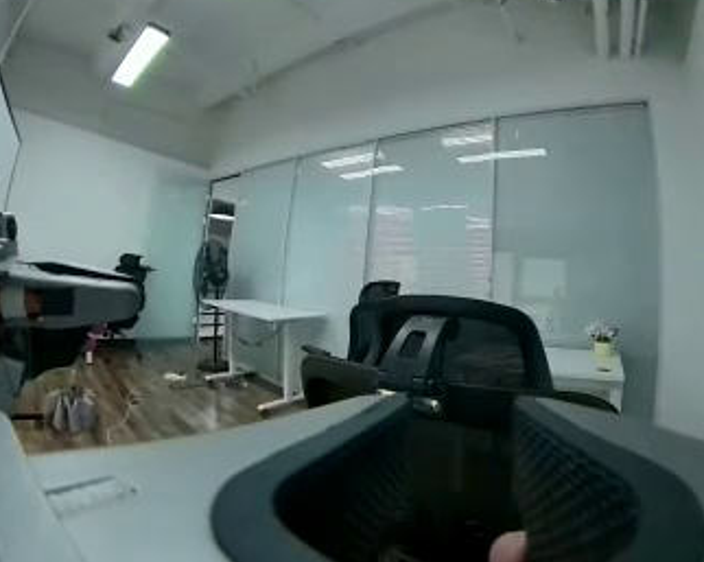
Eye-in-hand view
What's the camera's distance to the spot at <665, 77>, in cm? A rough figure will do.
150 centimetres.
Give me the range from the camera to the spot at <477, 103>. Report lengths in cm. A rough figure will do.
261 centimetres.
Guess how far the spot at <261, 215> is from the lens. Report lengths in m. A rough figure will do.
4.75 metres.
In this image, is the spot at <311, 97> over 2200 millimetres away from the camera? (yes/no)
Yes.
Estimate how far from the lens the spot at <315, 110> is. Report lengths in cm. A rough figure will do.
406 centimetres.
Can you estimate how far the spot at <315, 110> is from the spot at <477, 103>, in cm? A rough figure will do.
224 centimetres.
